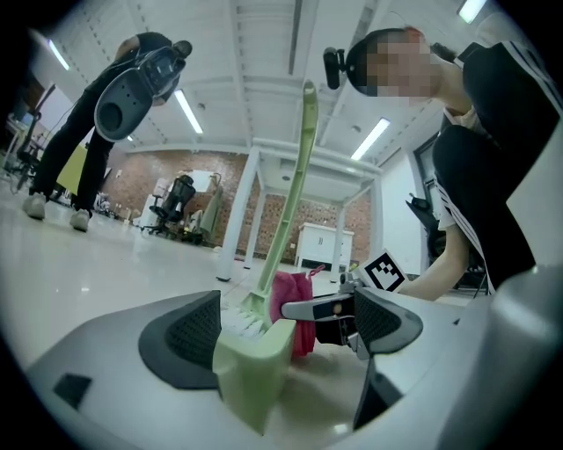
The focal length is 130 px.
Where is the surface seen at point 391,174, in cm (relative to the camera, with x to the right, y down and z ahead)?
(244.9, -120.6, 255.8)

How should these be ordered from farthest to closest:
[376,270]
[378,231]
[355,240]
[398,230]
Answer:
[355,240] > [398,230] > [378,231] > [376,270]

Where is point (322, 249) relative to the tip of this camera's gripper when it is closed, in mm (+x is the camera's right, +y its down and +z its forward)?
(643, 382, 2269)

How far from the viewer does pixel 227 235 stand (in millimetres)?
566

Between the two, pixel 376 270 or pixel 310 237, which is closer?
pixel 376 270

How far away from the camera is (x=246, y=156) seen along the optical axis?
3133 mm

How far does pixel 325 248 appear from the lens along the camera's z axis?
7.828 ft

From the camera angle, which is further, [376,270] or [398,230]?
[398,230]

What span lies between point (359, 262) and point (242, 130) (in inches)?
169.02

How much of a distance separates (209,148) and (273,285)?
13.767ft

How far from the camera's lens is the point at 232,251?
57.4 centimetres

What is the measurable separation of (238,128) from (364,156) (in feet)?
10.742

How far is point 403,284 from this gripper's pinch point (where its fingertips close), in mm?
166

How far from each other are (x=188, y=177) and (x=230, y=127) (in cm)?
180.4

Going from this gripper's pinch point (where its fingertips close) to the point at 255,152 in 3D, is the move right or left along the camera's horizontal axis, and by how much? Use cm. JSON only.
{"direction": "left", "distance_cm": 18.1}

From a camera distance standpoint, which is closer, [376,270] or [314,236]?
[376,270]

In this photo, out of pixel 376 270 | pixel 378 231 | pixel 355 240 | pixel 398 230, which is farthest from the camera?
pixel 355 240

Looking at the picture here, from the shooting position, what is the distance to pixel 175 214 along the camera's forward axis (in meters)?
1.832

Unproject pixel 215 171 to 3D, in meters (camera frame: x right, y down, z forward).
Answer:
(-1.785, -1.340, 2.951)

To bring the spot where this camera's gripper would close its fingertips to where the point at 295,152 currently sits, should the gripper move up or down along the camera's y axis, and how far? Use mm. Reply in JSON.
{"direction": "up", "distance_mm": 465}

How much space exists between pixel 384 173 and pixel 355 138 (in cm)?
113.4

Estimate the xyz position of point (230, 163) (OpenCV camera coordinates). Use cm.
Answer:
(-141.7, -158.8, 305.0)

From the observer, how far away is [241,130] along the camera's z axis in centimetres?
281.3

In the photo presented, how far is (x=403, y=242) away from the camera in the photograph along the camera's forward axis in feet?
6.764

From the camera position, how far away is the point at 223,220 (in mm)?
2729

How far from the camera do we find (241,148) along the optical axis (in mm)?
3138

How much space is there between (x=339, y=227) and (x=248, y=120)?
10.024 ft
